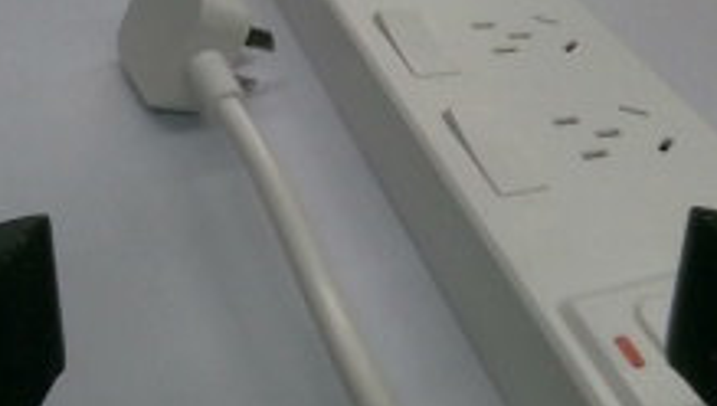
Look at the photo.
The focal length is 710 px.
Query: I'd like the distance from the camera to the point at column 437, row 57.
(a) 92.0 centimetres (b) 19.9 centimetres (c) 197.9 centimetres (d) 42.7 centimetres
Result: b
Query: What distance separates the point at column 430, row 296 from the camera?
(a) 9.7 centimetres (b) 54.2 centimetres (c) 17.2 centimetres (d) 30.5 centimetres
Result: c
Query: Which has the larger depth value, the point at column 656, row 21 or the point at column 178, row 60?
(a) the point at column 178, row 60 (b) the point at column 656, row 21
Result: b
Query: How much is the distance from the point at column 171, row 394 to the point at column 148, row 335?
Result: 1.5 centimetres.
